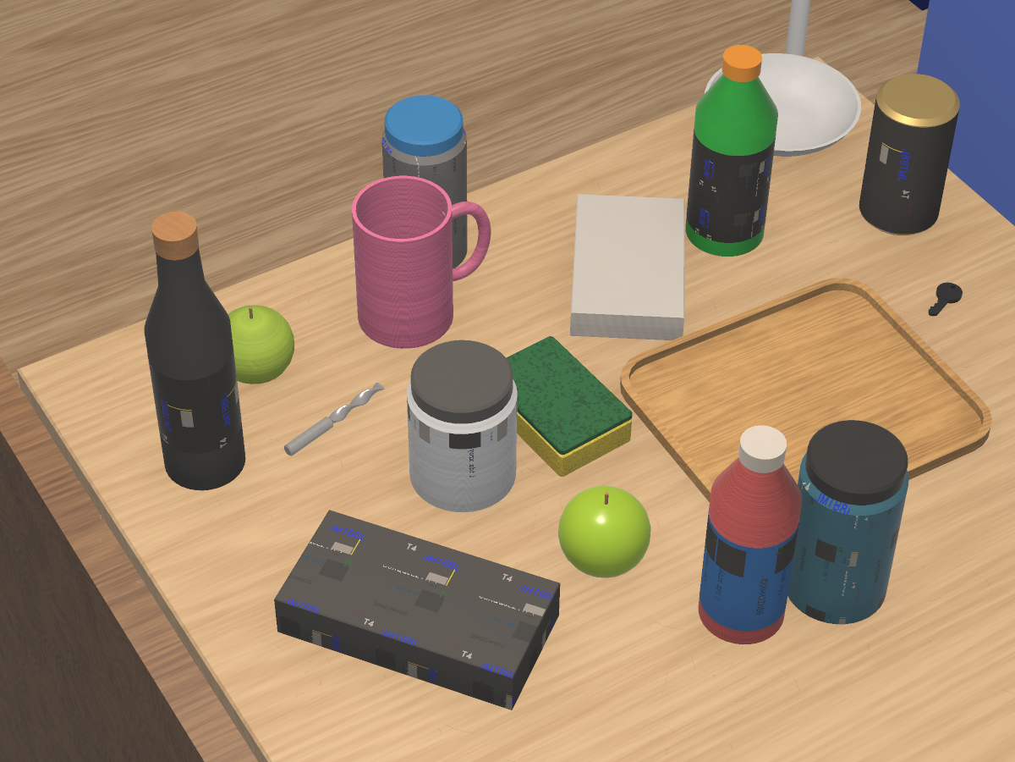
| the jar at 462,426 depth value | 1.5 m |
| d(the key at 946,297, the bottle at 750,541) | 0.4 m |
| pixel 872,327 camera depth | 1.7 m |
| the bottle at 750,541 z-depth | 1.4 m |
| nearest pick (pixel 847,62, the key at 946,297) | the key at 946,297 |
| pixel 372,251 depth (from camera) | 1.7 m |
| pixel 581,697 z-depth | 1.5 m |
